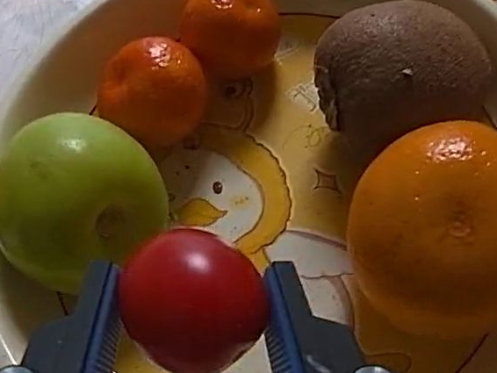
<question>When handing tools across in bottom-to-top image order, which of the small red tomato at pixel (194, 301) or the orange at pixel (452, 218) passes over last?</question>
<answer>the orange</answer>
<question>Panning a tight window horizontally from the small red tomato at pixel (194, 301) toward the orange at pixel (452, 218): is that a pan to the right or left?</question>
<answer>right</answer>
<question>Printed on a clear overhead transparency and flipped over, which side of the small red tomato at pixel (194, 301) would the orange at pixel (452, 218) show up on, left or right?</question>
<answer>left</answer>
